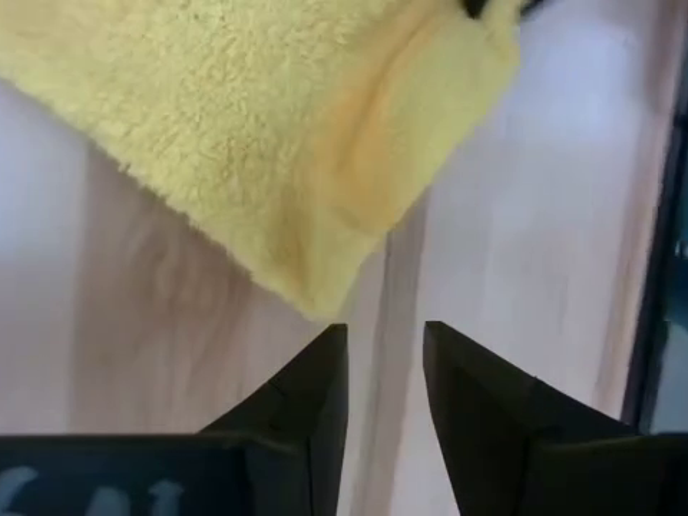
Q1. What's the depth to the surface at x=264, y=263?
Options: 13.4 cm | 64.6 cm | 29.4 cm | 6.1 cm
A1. 13.4 cm

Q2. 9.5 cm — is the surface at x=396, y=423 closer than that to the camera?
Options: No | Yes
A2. No

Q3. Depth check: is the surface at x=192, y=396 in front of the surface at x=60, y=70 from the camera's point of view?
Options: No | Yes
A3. No

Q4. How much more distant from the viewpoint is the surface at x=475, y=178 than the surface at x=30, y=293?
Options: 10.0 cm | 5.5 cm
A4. 5.5 cm

